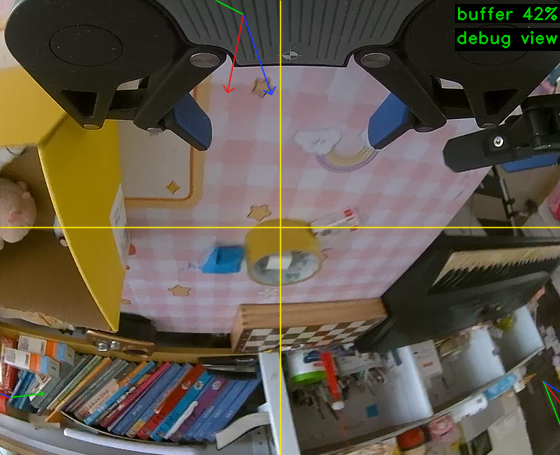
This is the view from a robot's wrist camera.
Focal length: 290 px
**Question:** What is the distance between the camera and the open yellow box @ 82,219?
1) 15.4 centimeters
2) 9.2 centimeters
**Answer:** 1)

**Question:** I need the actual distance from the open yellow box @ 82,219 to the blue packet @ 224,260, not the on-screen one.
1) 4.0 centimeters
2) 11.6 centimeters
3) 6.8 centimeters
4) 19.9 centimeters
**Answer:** 4)

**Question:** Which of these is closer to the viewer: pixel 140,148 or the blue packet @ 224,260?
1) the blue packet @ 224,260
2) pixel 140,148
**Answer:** 2)

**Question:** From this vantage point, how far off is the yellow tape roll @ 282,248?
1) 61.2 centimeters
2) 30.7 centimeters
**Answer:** 2)

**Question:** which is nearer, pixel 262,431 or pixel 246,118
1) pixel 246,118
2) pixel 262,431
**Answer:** 1)

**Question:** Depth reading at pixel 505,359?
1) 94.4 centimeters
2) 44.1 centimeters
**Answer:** 1)

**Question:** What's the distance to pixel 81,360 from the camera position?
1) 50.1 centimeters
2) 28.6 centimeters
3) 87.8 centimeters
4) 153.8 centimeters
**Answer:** 1)

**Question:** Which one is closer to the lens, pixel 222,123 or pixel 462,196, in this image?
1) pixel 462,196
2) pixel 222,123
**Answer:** 2)

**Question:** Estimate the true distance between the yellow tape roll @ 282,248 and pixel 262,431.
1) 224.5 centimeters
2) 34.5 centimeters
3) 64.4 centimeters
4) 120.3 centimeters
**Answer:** 3)

